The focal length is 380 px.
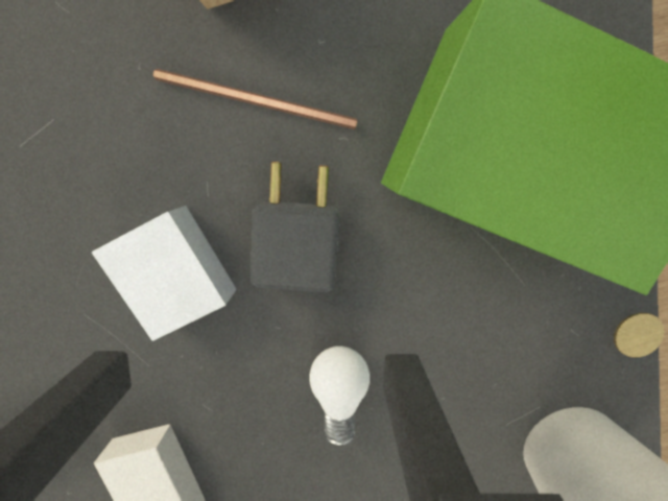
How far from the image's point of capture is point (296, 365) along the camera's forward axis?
0.601 ft

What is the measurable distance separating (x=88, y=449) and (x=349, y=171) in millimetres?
193

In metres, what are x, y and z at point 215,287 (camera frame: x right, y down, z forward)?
(-0.048, 0.015, 0.154)

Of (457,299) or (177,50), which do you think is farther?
(457,299)

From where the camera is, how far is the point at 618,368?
18.4cm

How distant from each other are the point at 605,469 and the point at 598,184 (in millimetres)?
117

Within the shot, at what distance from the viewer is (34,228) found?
16.6 cm

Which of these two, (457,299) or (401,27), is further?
(457,299)

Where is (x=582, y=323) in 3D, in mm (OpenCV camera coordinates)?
(117, 34, 178)

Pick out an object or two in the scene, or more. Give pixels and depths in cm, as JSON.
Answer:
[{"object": "plug", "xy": [294, 239], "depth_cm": 15.0}, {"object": "coin", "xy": [639, 334], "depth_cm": 17.7}, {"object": "bulb", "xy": [339, 389], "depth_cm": 15.7}, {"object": "block", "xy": [166, 272], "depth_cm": 15.2}]

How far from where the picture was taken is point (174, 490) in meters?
0.181

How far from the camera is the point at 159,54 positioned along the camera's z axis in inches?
5.87

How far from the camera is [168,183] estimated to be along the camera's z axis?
16.1 cm

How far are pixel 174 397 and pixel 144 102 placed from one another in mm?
136

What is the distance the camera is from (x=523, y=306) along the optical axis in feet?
0.577

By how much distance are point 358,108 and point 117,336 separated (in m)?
0.151

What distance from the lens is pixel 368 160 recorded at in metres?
0.159

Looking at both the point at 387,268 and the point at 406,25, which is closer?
the point at 406,25
